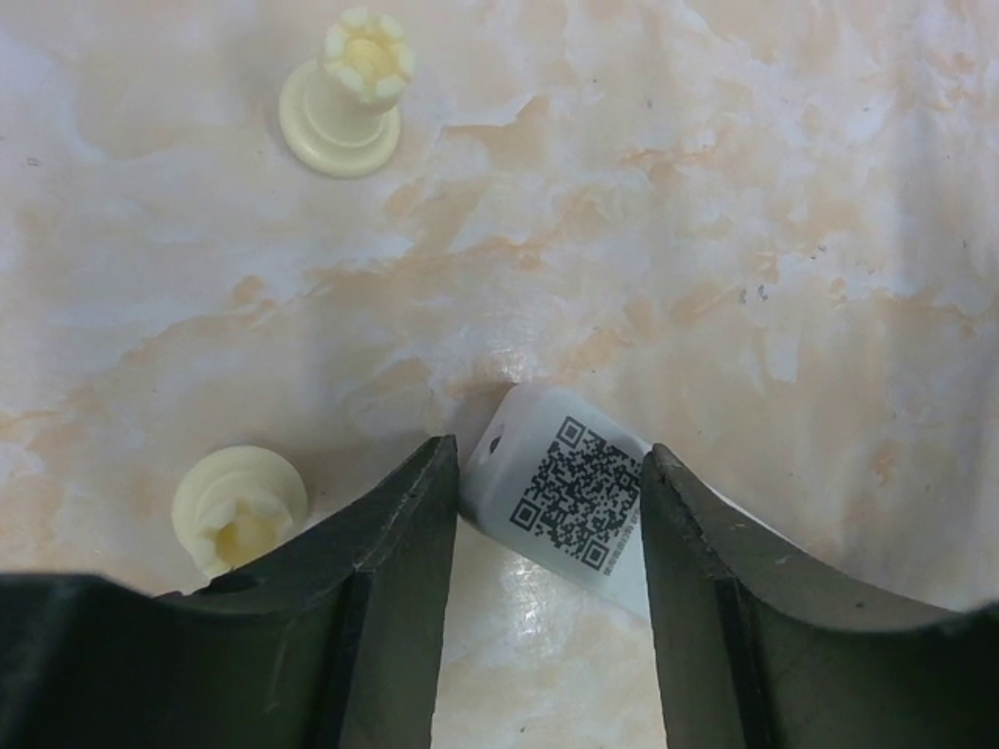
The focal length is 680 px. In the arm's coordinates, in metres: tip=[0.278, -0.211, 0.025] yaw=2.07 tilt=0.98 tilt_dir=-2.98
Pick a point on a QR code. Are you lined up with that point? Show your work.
QR code: pixel (578, 511)
Spot straight below the gripper: (546, 462)
Gap right in the picture ≈ 0.005 m
Gap up in the picture ≈ -0.010 m
Picture right, in the arm's axes = (cos(yaw), sin(yaw)) = (cos(2.07), sin(2.07)) = (-0.479, 0.878)
Picture up, in the arm's axes = (-sin(yaw), cos(yaw)) = (-0.878, -0.479)
Move = gap right × picture right + gap up × picture up = 0.005 × (-0.479, 0.878) + (-0.010) × (-0.878, -0.479) = (0.006, 0.009) m
Goal = tip + move = (0.278, -0.211) + (0.006, 0.009) = (0.284, -0.202) m
Length of the move = √(0.006² + 0.009²) = 0.011 m
Lined up (within 0.02 m)? 0.011 < 0.02, so yes
